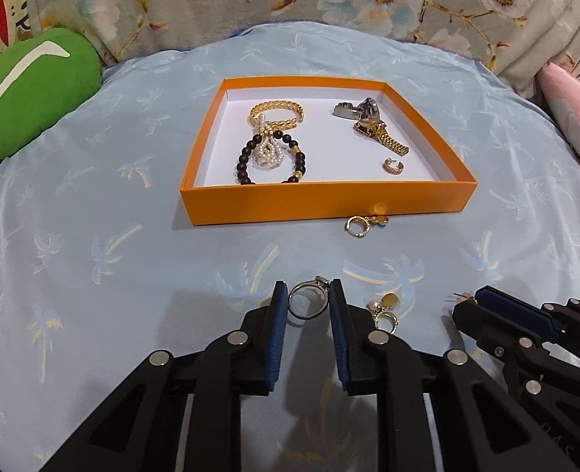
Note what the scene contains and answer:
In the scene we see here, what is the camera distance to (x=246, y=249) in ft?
0.513

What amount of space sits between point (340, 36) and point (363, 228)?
0.424m

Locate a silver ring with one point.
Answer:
(307, 317)

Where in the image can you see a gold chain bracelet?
[277, 111]

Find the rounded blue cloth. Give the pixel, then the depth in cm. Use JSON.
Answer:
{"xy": [94, 250], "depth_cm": 15.0}

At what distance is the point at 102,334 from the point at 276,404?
0.342ft

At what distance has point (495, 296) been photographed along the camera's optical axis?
11.1 cm

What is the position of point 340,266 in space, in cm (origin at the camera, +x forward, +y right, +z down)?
(15.0, 2.9, 1.8)

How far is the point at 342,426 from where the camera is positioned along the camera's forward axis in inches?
3.76

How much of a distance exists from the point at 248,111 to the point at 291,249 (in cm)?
19.0

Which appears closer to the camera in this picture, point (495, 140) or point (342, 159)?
point (342, 159)

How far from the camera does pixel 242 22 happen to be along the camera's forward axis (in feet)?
1.280

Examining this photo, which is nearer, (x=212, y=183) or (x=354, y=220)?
(x=354, y=220)

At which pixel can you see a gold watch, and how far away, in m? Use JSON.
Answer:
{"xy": [377, 133], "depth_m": 0.231}

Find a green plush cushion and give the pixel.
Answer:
(26, 88)

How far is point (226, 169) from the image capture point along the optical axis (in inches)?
7.95

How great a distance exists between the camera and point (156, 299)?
13.3 centimetres

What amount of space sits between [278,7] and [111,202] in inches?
18.38

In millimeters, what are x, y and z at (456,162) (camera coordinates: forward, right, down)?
(177, 136, -59)

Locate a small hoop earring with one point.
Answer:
(393, 167)

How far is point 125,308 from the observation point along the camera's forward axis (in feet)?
0.418

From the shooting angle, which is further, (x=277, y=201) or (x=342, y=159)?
(x=342, y=159)

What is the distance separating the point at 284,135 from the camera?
0.697ft
